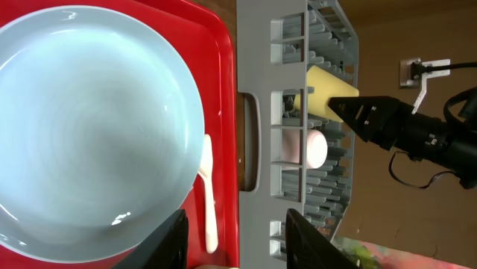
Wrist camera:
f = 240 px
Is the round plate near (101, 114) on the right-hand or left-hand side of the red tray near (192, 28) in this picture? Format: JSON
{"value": "left"}
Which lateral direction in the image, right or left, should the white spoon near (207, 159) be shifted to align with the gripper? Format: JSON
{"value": "right"}
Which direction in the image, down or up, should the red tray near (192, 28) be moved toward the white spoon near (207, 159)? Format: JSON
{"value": "down"}
